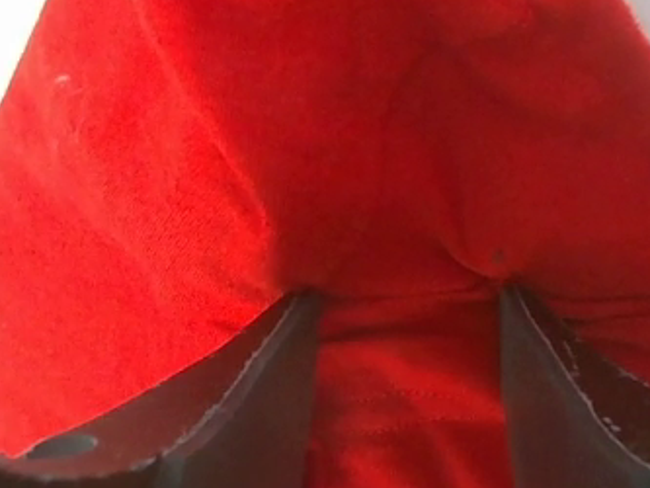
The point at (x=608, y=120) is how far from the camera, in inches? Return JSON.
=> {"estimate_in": 4.9}
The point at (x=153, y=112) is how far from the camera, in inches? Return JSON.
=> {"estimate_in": 5.9}
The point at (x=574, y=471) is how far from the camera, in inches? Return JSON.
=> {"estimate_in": 3.2}
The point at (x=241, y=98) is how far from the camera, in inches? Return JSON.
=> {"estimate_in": 5.3}
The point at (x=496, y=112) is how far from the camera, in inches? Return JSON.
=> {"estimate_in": 5.2}
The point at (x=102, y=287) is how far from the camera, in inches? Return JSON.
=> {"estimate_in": 6.7}
